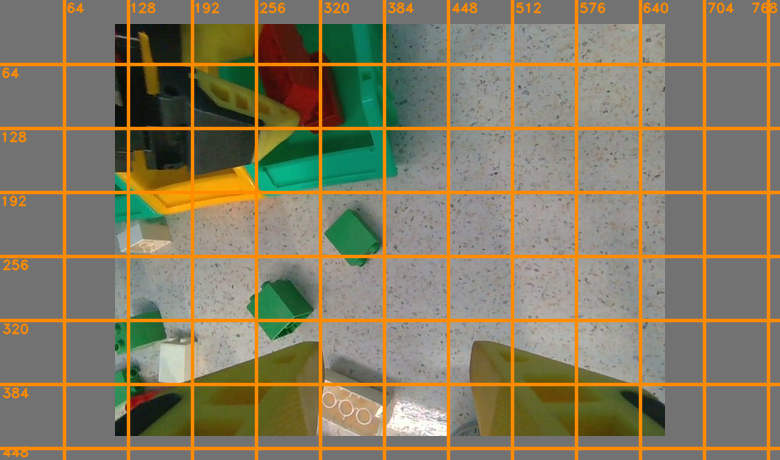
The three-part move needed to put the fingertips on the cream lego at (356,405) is thirty millimetres to the left, one hundred seventy-one millimetres down and one hundred twelve millimetres forward.
